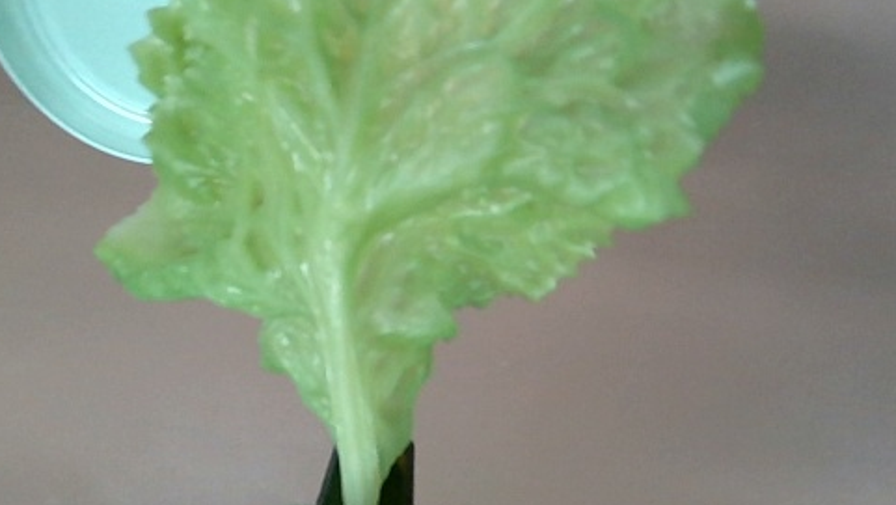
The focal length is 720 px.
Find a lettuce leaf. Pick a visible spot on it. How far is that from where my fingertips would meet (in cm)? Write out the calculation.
Where the fingertips would meet: pixel (378, 483), depth ≈ 16.4 cm
Lettuce leaf: pixel (451, 45), depth ≈ 11.5 cm
Forward = object depth − fingertip depth = 11.5 − 16.4 = -4.9 cm
Right of the fingertips ≈ 1.5 cm
Down from the fingertips ≈ -8.8 cm
Total distance = √(forward² + right² + down²) = √((-4.9)² + 1.5² + (-8.8)²) = 10.2 cm
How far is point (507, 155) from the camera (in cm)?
11.8
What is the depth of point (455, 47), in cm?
11.5
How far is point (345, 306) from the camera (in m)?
0.127
